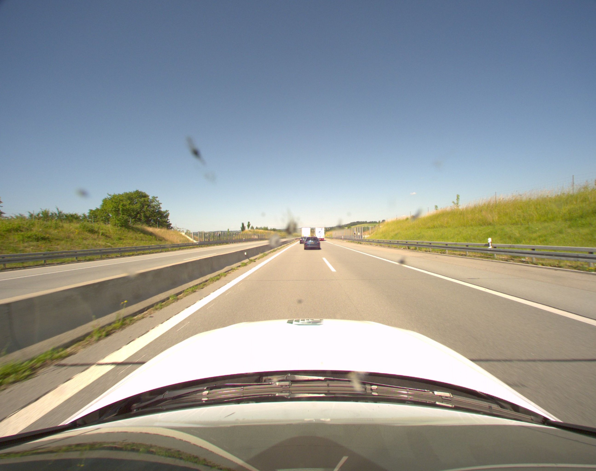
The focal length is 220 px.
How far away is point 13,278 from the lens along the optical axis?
984 cm

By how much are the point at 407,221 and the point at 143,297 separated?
34440mm

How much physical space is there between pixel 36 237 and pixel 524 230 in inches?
1347

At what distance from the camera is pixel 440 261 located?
12477 millimetres

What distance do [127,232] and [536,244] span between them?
122 ft

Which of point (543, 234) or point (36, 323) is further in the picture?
point (543, 234)

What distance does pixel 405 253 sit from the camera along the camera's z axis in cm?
1823

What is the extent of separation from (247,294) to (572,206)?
704 inches

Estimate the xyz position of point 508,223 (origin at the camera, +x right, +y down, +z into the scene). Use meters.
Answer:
(14.34, -0.75, 15.47)

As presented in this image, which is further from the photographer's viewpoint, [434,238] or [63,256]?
[434,238]

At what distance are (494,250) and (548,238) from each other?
259cm

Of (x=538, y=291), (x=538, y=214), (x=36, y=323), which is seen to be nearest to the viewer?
(x=36, y=323)

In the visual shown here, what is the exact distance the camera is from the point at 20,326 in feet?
9.14

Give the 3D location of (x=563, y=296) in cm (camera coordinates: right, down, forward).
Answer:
(613, 145, 523)

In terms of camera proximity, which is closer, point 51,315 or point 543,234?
point 51,315

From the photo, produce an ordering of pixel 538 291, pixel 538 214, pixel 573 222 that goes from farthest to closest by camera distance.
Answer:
1. pixel 538 214
2. pixel 573 222
3. pixel 538 291

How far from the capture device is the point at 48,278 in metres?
9.85

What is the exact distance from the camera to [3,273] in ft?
38.4

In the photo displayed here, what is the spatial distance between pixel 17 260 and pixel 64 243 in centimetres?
627

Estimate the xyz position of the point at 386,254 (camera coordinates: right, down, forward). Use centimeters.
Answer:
(660, 155, 1744)

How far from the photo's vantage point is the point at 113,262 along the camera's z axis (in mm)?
15578

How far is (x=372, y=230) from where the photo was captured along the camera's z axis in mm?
47669

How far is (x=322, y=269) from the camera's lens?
32.6ft
